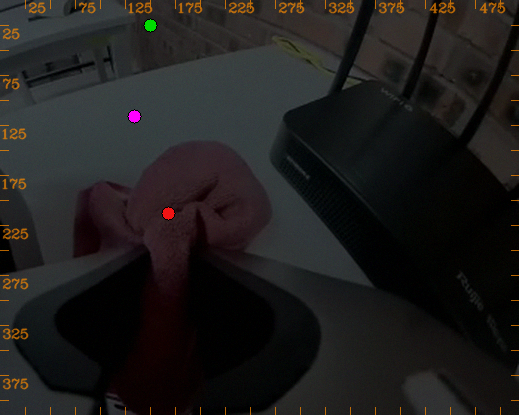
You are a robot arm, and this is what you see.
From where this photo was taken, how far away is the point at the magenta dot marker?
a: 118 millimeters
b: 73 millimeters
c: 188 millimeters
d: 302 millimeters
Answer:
c
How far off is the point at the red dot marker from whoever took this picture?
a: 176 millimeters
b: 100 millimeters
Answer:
b
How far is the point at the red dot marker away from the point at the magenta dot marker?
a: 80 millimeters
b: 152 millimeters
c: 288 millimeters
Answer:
b
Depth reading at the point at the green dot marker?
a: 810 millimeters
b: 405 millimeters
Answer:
a
